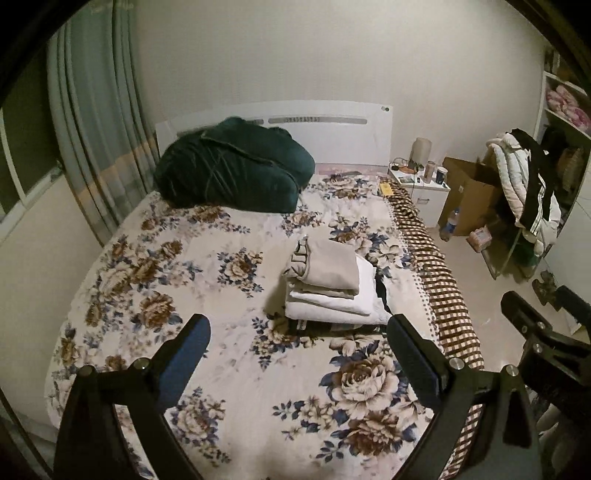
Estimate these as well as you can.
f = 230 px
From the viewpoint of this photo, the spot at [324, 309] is 23 inches away.
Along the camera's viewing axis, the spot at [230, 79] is 48 inches out.
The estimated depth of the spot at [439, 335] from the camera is 23 inches.
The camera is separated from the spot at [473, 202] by 54 inches.
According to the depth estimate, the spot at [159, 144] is 59 inches from the camera.
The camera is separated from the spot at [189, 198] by 44 inches.
